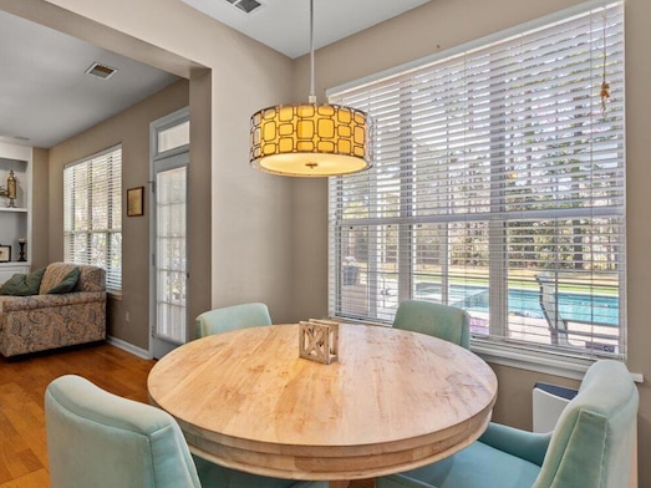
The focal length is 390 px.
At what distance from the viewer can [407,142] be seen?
2589 millimetres

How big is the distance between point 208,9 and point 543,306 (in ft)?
8.96

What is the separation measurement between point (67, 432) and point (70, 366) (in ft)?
12.3

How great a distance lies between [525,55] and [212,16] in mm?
1993

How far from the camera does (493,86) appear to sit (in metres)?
2.23

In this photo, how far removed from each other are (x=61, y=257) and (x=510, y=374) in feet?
20.6

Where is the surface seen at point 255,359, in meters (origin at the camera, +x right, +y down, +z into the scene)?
(-0.28, 0.46, 1.53)

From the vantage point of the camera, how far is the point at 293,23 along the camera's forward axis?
269cm

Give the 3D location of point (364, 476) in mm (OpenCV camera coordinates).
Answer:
(93, 563, 939)

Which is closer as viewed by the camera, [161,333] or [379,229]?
[379,229]

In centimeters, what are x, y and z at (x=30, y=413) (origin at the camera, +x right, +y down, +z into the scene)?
(-214, 123, 279)

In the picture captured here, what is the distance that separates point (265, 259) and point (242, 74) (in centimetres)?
140

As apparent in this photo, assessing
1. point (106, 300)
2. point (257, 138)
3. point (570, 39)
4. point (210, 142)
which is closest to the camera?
point (257, 138)

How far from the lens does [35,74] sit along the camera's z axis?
3.47 m

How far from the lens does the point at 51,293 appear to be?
4321mm

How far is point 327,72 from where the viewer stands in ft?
9.96

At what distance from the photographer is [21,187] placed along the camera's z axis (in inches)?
246

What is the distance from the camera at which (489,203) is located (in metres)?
2.24

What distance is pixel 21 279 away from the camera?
4842 mm

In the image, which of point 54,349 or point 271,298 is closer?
point 271,298

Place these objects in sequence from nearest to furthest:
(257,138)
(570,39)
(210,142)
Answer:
(257,138) → (570,39) → (210,142)

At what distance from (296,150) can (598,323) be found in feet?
5.59

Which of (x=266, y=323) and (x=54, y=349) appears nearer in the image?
(x=266, y=323)
